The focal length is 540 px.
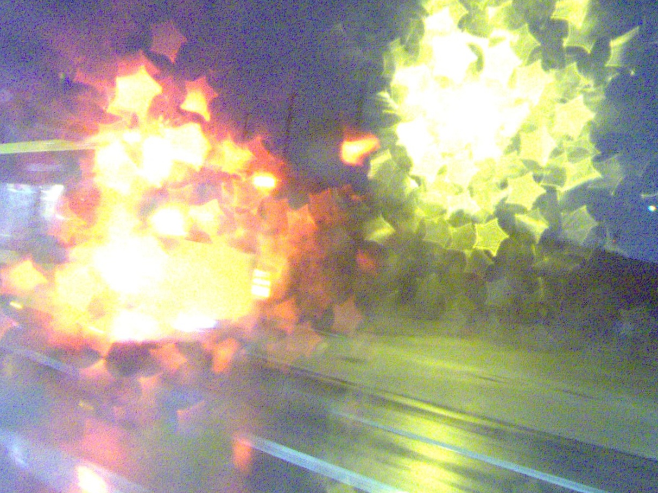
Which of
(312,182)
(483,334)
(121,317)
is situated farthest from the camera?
(312,182)

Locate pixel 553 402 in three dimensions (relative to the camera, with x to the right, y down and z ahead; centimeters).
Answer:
(363, 242, 831)

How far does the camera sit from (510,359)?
43.8ft

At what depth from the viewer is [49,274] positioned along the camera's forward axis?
7887 millimetres

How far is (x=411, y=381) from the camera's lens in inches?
348

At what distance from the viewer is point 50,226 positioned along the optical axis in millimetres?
8257

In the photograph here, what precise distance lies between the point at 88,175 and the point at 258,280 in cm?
271

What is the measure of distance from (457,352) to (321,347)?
4061 mm

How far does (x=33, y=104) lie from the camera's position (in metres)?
27.5

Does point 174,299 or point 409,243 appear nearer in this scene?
point 174,299

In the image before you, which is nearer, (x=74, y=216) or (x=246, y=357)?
(x=74, y=216)

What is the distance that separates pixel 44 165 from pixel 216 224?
297 centimetres

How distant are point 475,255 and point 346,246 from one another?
12.8 meters

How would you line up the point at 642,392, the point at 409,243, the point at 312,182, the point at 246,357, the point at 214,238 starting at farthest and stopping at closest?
the point at 312,182 → the point at 409,243 → the point at 642,392 → the point at 246,357 → the point at 214,238

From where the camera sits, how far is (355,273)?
2709 cm

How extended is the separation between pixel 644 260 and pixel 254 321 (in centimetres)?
5304

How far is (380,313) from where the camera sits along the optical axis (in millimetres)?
20800

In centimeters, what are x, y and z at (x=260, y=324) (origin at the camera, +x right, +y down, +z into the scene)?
(-104, 115, 824)

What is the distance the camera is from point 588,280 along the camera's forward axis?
40688 millimetres

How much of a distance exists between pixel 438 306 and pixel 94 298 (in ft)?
64.3

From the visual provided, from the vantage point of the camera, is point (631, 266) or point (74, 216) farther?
point (631, 266)

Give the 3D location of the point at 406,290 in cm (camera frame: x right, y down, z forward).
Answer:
(373, 201, 2525)

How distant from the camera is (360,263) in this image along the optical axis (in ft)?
91.2
